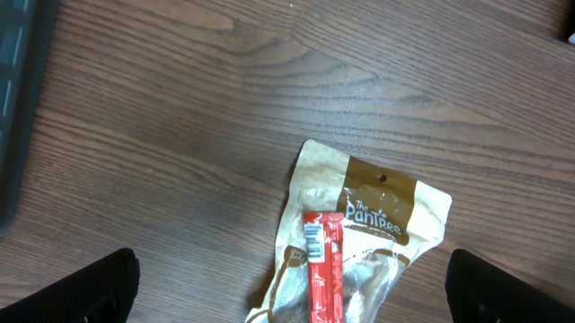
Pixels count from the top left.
Suppose the picture is rotated 180 degrees. Which side of the gripper would the beige packet at (393, 207) then be on, right or left?
Answer: Left
Would turning the camera to the left make the beige packet at (393, 207) drift toward the edge of the frame?
Answer: Yes
